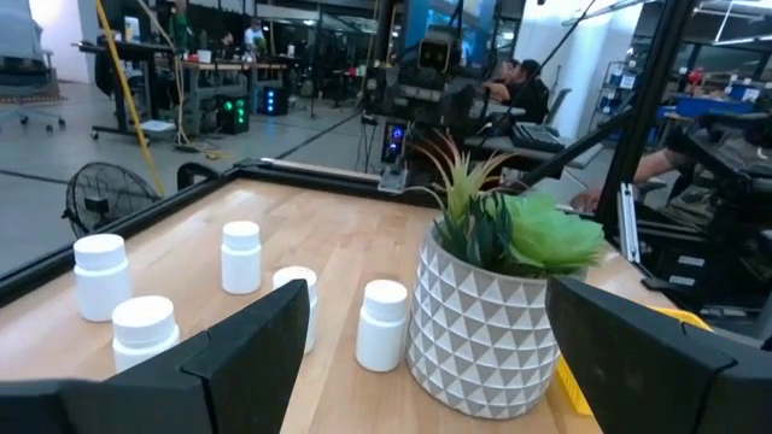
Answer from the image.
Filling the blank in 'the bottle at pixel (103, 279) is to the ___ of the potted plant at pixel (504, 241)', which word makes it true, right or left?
Left.
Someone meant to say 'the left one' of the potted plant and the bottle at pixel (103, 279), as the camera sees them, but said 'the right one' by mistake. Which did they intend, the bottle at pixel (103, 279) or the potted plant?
The bottle.
